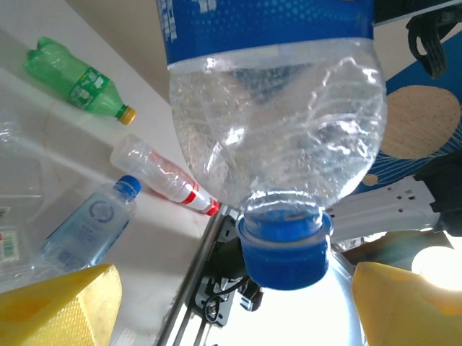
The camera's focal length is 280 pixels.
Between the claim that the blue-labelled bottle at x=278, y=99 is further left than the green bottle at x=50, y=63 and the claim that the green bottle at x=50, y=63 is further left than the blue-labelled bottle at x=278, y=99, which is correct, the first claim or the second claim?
The second claim
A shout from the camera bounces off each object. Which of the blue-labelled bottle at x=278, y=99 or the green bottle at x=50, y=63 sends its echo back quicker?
The blue-labelled bottle
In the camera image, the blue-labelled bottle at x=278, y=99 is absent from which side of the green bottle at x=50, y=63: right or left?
Left
